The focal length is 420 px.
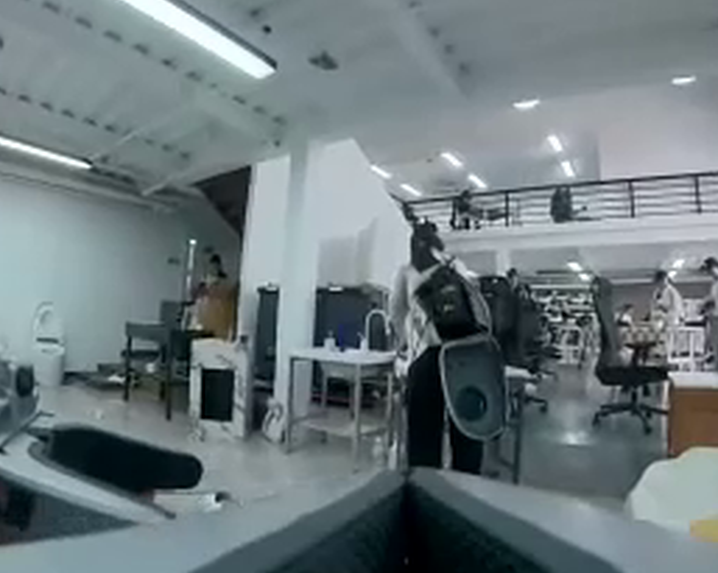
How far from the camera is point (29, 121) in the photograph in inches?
154.00

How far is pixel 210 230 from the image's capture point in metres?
6.138

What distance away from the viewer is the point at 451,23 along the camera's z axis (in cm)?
240.1

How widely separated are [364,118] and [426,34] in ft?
3.753

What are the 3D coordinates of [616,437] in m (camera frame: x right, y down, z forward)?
(1.773, 1.093, 2.577)

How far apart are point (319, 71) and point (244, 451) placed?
3058 millimetres

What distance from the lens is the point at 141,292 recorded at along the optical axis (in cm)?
567.6

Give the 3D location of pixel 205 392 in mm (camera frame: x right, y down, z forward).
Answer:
(-1295, 896, 3465)

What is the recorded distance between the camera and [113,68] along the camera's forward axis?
297.5cm

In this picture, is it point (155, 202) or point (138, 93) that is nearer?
point (138, 93)

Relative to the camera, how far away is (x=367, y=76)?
3.139 m

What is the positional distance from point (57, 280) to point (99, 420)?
2.463m

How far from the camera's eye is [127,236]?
5559mm

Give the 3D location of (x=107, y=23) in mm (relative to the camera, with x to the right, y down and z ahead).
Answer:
(-1852, -1834, 2509)

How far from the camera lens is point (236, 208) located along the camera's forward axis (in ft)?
17.259

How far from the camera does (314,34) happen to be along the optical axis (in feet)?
8.713

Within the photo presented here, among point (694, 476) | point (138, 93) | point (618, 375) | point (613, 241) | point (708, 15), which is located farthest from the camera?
point (613, 241)

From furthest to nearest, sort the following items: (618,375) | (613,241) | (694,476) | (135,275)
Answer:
(135,275) → (613,241) → (618,375) → (694,476)

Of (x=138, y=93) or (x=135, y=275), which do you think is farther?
(x=135, y=275)

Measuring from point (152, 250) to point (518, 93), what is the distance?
5161 mm

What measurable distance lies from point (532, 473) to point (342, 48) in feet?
10.678

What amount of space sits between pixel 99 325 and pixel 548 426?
5.516 m

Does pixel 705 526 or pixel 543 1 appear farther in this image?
pixel 543 1
